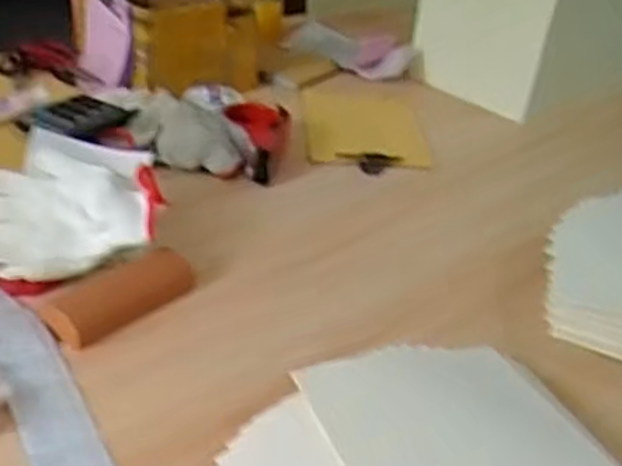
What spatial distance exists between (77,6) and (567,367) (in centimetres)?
108.6

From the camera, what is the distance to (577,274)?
1.115 m

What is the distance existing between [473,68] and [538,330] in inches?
34.69

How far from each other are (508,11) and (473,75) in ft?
0.483

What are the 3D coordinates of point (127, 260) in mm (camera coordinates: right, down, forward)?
(-209, 31, 957)

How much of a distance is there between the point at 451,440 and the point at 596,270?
382mm

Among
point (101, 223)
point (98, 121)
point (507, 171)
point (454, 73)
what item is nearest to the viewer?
point (101, 223)

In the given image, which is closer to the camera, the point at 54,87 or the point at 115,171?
the point at 115,171

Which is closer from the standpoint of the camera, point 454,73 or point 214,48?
point 214,48

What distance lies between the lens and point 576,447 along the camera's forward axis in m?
0.758

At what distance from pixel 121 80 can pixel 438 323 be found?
28.11 inches

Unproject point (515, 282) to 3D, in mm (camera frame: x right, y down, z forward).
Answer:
(253, 62, 1046)

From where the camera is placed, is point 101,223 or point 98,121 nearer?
point 101,223

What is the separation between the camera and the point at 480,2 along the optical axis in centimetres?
174.4

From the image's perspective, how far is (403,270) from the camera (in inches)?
43.96

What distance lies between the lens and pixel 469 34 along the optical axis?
1.771m

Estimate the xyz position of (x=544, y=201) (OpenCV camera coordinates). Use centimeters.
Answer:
(32.8, -4.5, 119.3)

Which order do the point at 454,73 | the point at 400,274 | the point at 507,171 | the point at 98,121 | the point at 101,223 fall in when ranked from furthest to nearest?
the point at 454,73 > the point at 507,171 > the point at 98,121 > the point at 400,274 > the point at 101,223

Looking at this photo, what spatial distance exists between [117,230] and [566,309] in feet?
1.977

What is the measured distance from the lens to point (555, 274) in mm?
1138

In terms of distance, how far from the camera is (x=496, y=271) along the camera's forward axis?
1.058m

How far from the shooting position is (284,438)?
0.745 meters

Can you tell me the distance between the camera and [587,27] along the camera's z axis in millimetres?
1615
